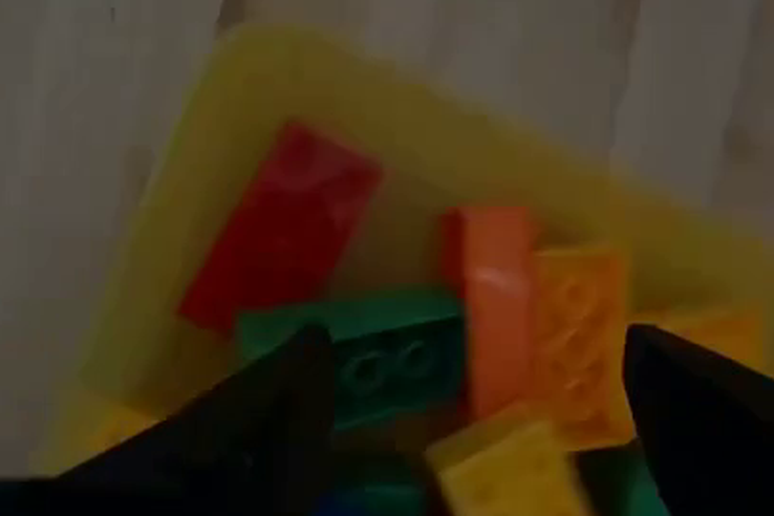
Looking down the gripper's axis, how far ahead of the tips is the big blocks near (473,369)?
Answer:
0.056m
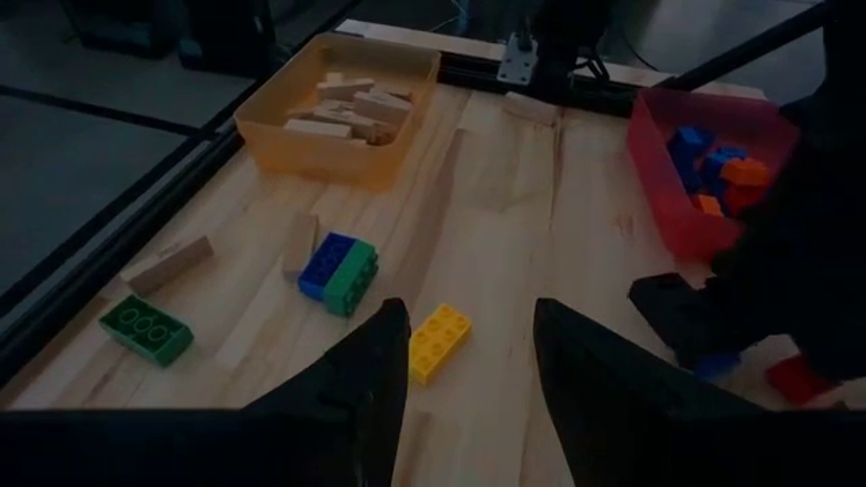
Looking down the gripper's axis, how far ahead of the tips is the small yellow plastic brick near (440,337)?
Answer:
0.215m
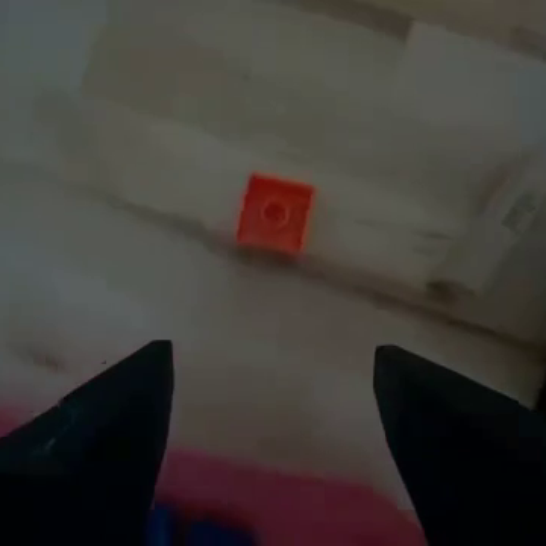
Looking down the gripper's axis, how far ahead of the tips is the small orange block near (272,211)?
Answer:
0.128m
